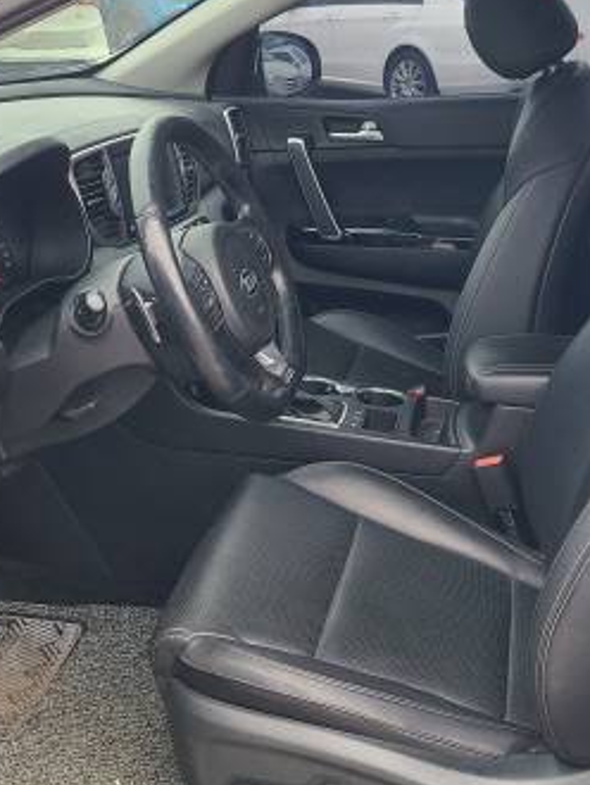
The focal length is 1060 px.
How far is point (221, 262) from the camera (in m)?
1.199
